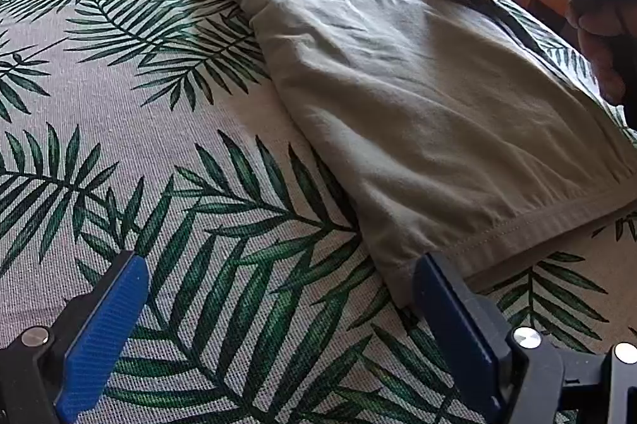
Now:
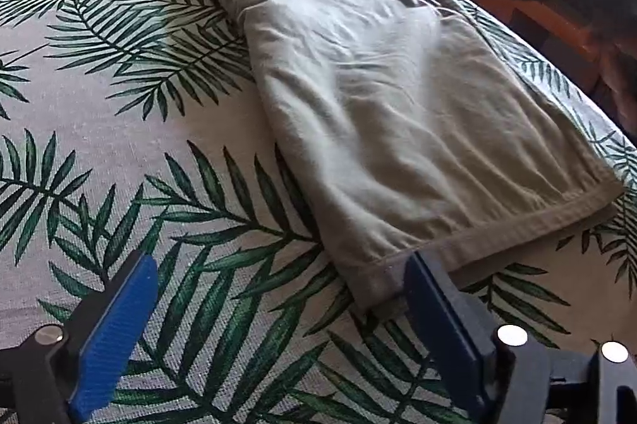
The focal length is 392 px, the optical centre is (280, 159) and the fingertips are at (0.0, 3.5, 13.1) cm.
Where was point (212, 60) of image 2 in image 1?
[239, 49]
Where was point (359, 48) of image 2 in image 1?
[382, 38]
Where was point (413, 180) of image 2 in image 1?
[450, 171]
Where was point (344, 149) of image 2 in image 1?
[376, 141]
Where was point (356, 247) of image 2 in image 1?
[393, 243]
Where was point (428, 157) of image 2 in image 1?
[462, 148]
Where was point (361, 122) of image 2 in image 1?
[391, 112]
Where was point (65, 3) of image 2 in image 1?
out of view
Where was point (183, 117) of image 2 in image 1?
[212, 106]
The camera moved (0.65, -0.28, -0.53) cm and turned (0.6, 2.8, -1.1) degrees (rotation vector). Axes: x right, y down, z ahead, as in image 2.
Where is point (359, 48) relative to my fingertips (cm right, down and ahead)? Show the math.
In image 1: (382, 38)
Lens distortion: too large to triangulate
Depth ≈ 22.9 cm
Right of the camera ≈ 4.8 cm
Down from the camera ≈ -6.8 cm
From the fingertips = (right, down, depth) - fingertips = (4.8, -6.8, 22.9) - (0.0, 3.5, 13.1) = (4.8, -10.3, 9.8) cm
Between the fingers? no
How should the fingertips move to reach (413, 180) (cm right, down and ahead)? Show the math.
In image 1: (450, 171)
Lens distortion: too large to triangulate
Depth ≈ 15.3 cm
Right of the camera ≈ 5.4 cm
Down from the camera ≈ 0.9 cm
From the fingertips = (right, down, depth) - fingertips = (5.4, 0.9, 15.3) - (0.0, 3.5, 13.1) = (5.4, -2.6, 2.2) cm
Between the fingers? no
